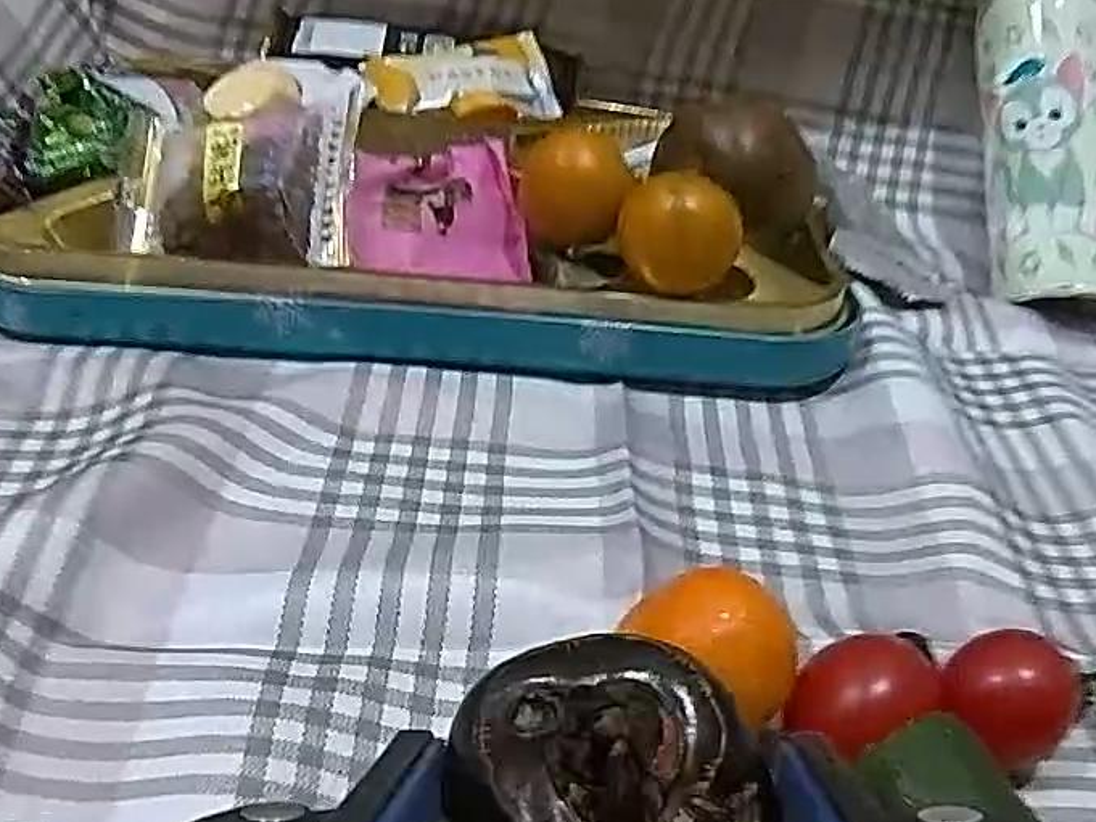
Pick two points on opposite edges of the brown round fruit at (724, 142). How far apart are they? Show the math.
Actual span ≈ 5.9 cm
Edge pixels: (673, 109), (813, 202)
Span in pixels = √((813 - 673)² + (202 - 109)²) = 168 px
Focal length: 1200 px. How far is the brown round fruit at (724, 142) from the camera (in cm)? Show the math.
Depth = focal length · actual span / span in pixels = 1200 · 5.9 / 168 = 42.1 cm
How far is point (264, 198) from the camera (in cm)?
34.2
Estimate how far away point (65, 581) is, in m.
0.25
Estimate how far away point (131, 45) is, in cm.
47.9
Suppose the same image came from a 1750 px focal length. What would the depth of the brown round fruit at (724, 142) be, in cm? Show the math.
Depth = focal length · actual span / span in pixels = 1750 · 5.9 / 168 = 61.5 cm
